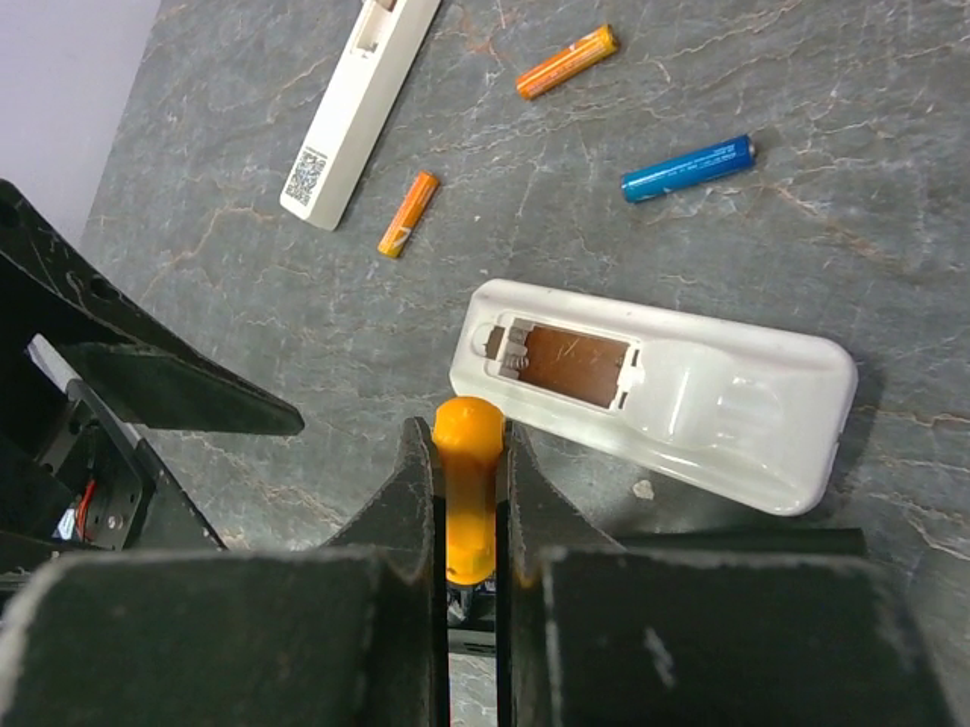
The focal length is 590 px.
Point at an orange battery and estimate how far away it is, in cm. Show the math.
Position in the image: (600, 44)
Edges: (518, 92), (615, 35)
Size in pixels = sqrt((615 - 518)^2 + (92 - 35)^2) = 113 px
Real size: about 4.4 cm
Depth = focal length * real size / size in pixels = 590 * 4.4 / 113 = 23.0 cm
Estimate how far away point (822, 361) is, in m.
0.15
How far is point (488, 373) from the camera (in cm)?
21.3
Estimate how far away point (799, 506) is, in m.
0.15
